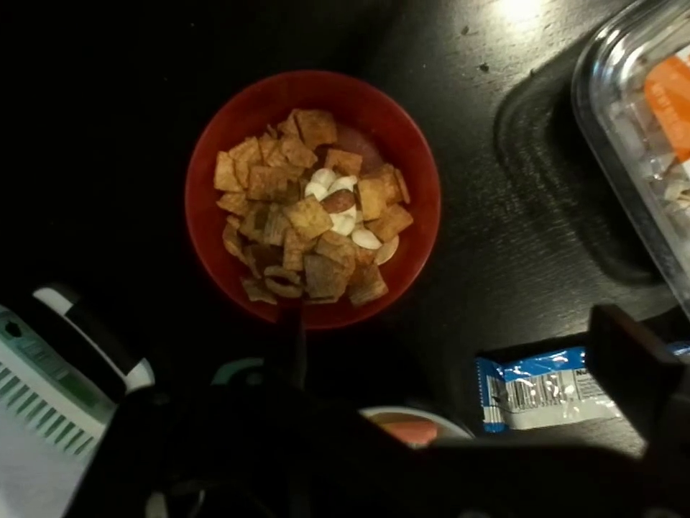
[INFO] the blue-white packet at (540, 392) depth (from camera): 0.31 metres
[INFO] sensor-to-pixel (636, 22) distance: 0.23 metres
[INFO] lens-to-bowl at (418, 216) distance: 0.27 metres
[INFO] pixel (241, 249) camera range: 0.28 metres
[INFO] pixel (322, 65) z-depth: 0.28 metres
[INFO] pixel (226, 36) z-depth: 0.28 metres
